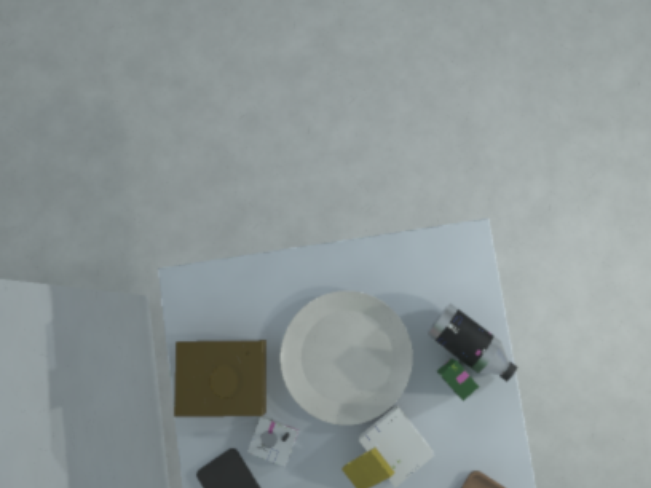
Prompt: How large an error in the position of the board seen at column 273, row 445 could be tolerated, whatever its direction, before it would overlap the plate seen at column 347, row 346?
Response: about 0.032 metres

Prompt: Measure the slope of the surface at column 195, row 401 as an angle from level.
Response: about 0 degrees

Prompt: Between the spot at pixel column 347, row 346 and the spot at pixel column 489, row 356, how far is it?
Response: about 0.232 metres

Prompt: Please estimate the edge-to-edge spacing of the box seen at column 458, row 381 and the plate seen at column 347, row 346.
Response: about 0.041 metres

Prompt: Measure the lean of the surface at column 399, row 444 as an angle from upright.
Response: about 90 degrees

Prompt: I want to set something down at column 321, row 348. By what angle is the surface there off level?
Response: about 0 degrees

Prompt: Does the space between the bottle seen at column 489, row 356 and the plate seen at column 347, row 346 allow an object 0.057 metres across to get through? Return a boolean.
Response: false

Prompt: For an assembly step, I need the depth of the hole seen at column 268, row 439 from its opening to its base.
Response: about 0.013 metres

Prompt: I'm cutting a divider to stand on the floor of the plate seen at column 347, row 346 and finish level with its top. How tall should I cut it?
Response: about 0.016 metres

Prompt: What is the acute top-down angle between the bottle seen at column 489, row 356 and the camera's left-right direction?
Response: about 38 degrees

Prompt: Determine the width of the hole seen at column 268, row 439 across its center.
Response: about 0.028 metres

